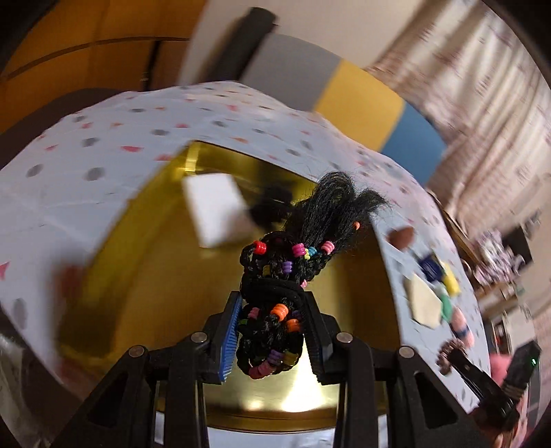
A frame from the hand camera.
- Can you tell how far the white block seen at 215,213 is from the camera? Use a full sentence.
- Looking through the camera, the white block seen at 215,213 is about 21.6 centimetres away.
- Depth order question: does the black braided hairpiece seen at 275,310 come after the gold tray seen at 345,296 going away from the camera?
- no
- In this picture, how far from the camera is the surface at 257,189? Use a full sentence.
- The camera sees the surface at 257,189 at a depth of 29.6 centimetres.
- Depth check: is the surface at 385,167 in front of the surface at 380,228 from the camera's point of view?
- no
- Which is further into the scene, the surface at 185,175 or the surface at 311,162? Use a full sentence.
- Of the two, the surface at 185,175 and the surface at 311,162, the farther is the surface at 311,162.
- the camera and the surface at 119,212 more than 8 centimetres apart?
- yes
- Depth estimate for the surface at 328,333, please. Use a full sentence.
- Seen from the camera, the surface at 328,333 lies at a depth of 8.1 centimetres.
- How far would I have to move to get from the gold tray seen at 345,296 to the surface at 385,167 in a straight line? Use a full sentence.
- The distance of the gold tray seen at 345,296 from the surface at 385,167 is about 75.3 centimetres.
